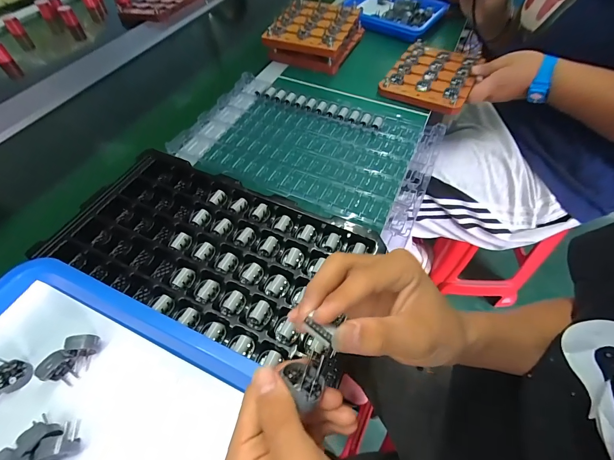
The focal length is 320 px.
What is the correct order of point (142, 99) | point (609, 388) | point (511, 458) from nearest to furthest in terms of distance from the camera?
point (609, 388) < point (511, 458) < point (142, 99)

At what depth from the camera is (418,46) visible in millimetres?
631

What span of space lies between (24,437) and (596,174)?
0.848 m

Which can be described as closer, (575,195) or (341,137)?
(341,137)

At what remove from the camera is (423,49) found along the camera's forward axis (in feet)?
2.046

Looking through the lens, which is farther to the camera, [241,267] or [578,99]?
[578,99]

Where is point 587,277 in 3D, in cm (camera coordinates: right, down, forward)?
(27.1, 4.6, 30.5)

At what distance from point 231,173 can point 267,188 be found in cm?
5.6

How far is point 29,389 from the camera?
0.297 metres

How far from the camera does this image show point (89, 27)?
1.012 metres

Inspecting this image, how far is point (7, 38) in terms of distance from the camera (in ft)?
2.616

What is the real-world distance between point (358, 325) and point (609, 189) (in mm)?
656

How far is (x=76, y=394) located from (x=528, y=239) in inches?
29.17

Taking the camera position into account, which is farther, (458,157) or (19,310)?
(458,157)

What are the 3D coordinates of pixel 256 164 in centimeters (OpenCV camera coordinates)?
(-7.4, -9.4, 45.8)

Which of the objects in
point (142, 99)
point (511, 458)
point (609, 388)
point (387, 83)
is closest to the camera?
point (609, 388)

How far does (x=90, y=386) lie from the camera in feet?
0.991

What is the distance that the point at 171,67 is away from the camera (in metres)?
1.318

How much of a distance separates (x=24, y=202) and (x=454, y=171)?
1.430 metres

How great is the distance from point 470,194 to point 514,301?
2.230 ft

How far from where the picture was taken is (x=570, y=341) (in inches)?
10.54

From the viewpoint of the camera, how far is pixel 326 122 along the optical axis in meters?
0.515

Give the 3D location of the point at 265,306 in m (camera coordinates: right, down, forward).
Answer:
(-0.042, 0.079, 0.325)
